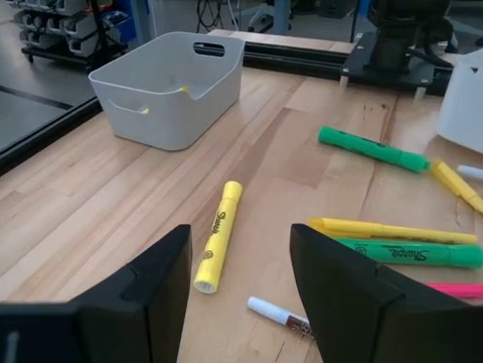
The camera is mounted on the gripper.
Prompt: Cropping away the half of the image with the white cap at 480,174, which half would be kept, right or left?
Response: Left.

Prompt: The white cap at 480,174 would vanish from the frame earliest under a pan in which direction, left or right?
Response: Left.

